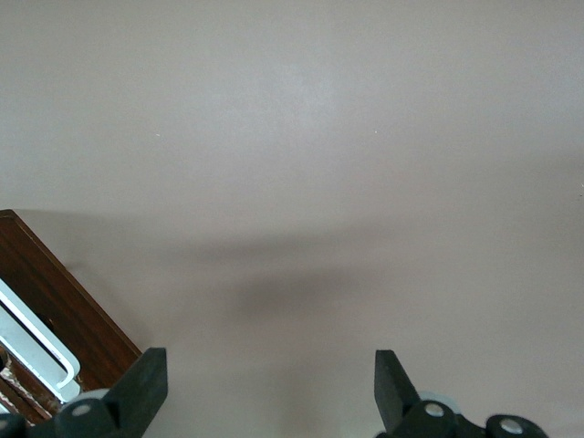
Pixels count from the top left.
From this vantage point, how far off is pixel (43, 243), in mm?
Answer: Roughly 576 millimetres.
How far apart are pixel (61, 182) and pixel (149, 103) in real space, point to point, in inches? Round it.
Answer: Roughly 7 inches.
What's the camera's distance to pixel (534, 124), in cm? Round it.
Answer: Roughly 56 centimetres.
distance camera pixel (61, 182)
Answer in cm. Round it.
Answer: Roughly 56 centimetres.
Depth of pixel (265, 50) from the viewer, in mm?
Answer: Roughly 523 millimetres.
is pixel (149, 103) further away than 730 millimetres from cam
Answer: No.
